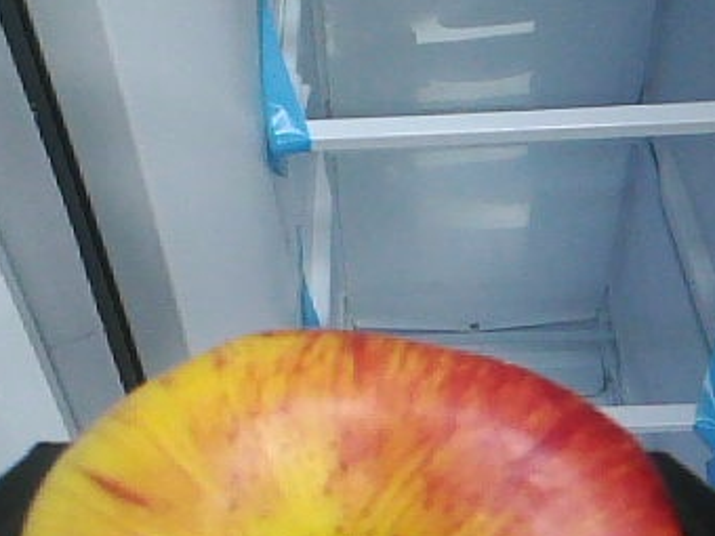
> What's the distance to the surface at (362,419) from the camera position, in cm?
9.1 cm
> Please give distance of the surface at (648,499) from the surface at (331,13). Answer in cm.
76.1 cm
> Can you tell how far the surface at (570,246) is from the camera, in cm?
94.4 cm
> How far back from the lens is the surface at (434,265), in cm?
95.9 cm
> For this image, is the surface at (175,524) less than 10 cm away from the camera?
yep
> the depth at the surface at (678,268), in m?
0.752 m
